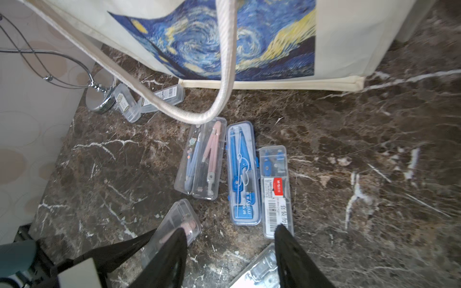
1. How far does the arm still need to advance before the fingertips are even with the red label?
~0.127 m.
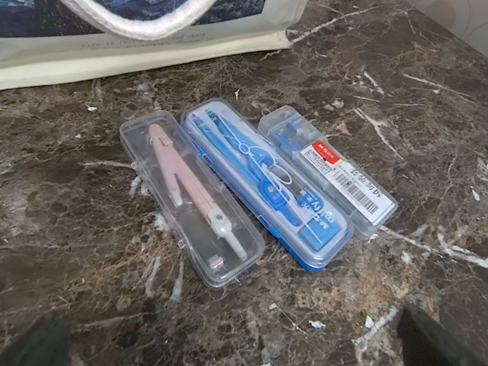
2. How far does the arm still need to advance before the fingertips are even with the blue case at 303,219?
~0.125 m.
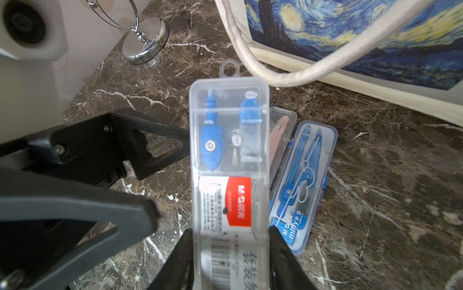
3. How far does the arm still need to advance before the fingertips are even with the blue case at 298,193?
~0.091 m.
